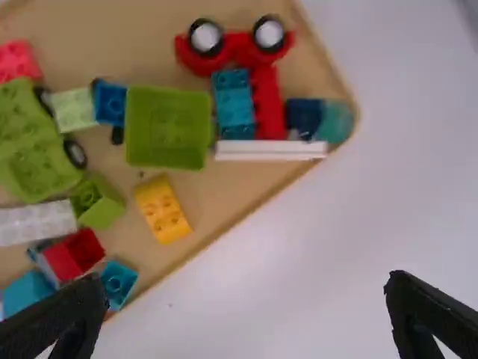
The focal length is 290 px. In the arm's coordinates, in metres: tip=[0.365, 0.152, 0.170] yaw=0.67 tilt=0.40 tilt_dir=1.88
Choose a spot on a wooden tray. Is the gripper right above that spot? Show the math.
Wooden tray: pixel (224, 195)
Where the gripper would land: (216, 200)
Gap right in the picture ≈ 0.008 m
Gap up in the picture ≈ 0.004 m
Picture right, in the arm's axes = (cos(yaw), sin(yaw)) = (cos(0.67), sin(0.67)) = (0.784, 0.621)
Picture up, in the arm's axes = (-sin(yaw), cos(yaw)) = (-0.621, 0.784)
Move = gap right * picture right + gap up * picture up = 0.008 * (0.784, 0.621) + 0.004 * (-0.621, 0.784) = (0.004, 0.008) m
Target = tip + move = (0.365, 0.152) + (0.004, 0.008) = (0.369, 0.160) m
Length of the move = sqrt(0.004^2 + 0.008^2) = 0.009 m
Lined up (within 0.02 m)? 0.009 < 0.02, so yes
